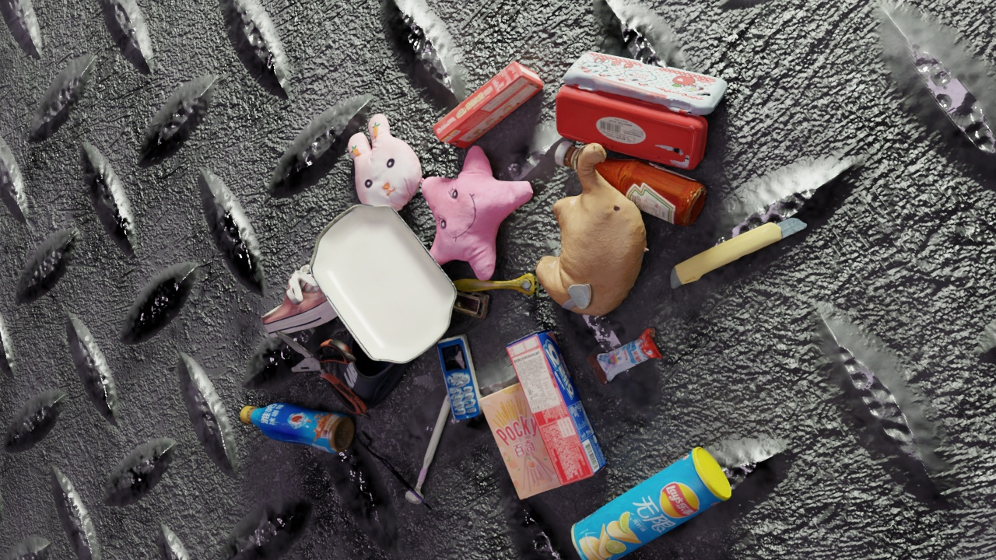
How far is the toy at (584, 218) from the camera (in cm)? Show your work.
Opposite edges: (604, 148), (556, 302)
Actual size across the view ≈ 20.9 cm
Size in the image = √((604 − 556)² + (302 − 148)²) = 161 px
Focal length ≈ 710 px
Distance from the camera = focal length × actual size / size in the image = 710 × 20.9 / 161 = 92.2 cm
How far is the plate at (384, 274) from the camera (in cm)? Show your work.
Opposite edges: (334, 218), (430, 347)
Actual size across the view ≈ 23.7 cm
Size in the image = √((430 − 334)² + (347 − 218)²) = 161 px
Distance from the camera = focal length × actual size / size in the image = 710 × 23.7 / 161 = 104.5 cm
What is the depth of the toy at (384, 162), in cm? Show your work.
Opposite edges: (383, 114), (383, 205)
Actual size across the view ≈ 14.3 cm
Size in the image = 205 − 114 = 91 px
Distance from the camera = focal length × actual size / size in the image = 710 × 14.3 / 91 = 111.6 cm
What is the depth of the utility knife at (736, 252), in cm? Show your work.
Opposite edges: (669, 280), (798, 218)
Actual size across the view ≈ 17.8 cm
Size in the image = √((798 − 669)² + (280 − 218)²) = 143 px
Distance from the camera = focal length × actual size / size in the image = 710 × 17.8 / 143 = 88.4 cm
